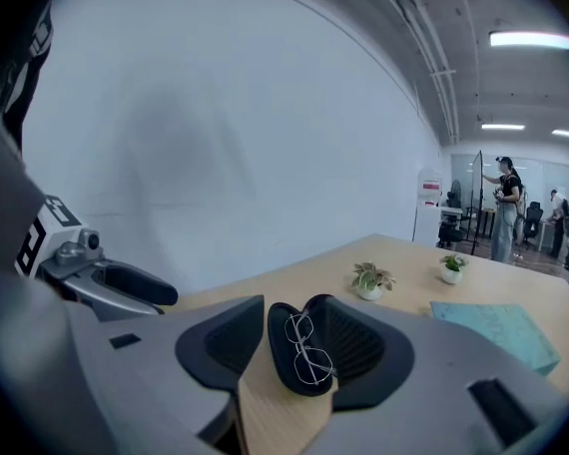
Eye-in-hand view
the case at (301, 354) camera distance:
7.1 in
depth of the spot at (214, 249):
17.0 in
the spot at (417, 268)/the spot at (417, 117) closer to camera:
The spot at (417, 268)
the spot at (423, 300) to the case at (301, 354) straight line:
11.9 in
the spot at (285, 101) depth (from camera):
18.1 in
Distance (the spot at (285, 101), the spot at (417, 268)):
29.6 in
